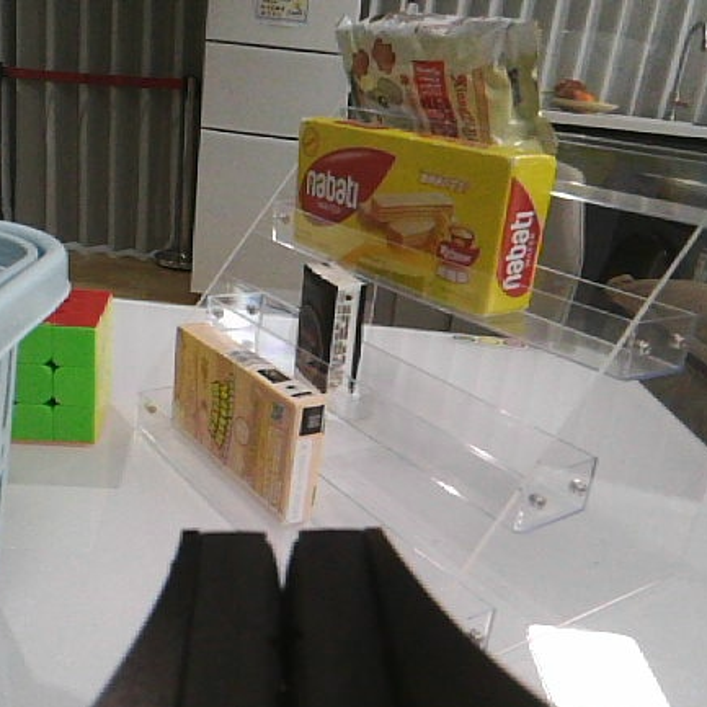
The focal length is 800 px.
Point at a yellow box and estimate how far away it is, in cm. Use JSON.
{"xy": [438, 216], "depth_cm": 47.8}
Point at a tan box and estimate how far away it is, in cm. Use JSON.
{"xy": [257, 417], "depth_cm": 50.3}
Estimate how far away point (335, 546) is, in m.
0.108
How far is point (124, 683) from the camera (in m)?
0.080
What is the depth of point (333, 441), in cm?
62.3
